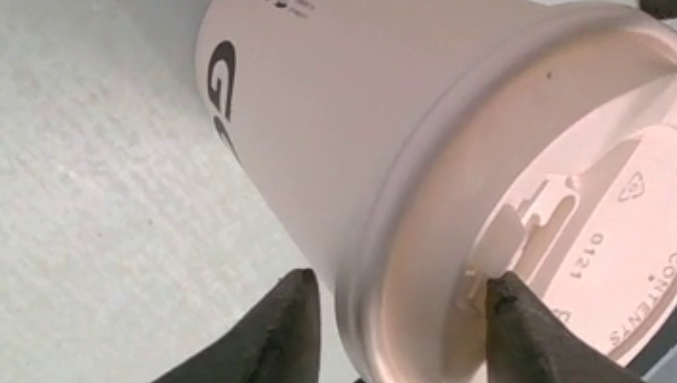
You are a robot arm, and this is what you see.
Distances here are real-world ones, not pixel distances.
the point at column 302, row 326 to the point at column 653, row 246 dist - 7.8 cm
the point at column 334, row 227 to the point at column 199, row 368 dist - 4.8 cm
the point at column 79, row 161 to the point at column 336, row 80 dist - 9.3 cm
